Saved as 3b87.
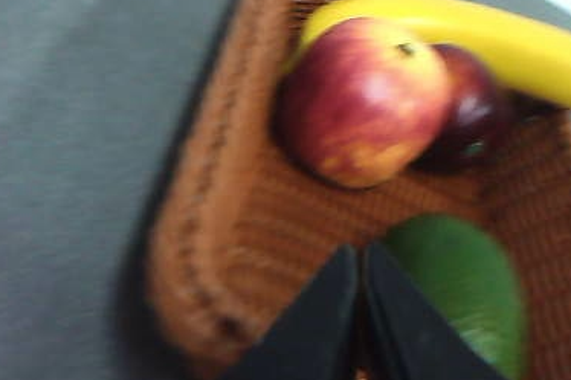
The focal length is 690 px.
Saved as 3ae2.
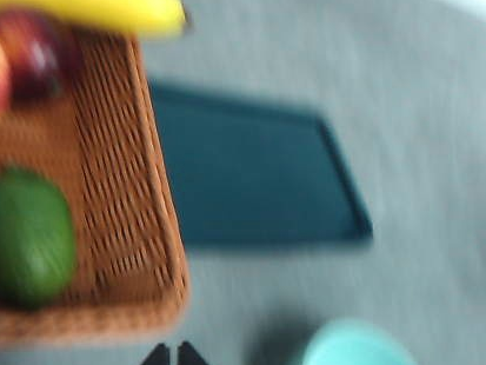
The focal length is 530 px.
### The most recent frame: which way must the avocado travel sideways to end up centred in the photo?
right

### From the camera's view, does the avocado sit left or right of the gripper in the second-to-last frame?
right

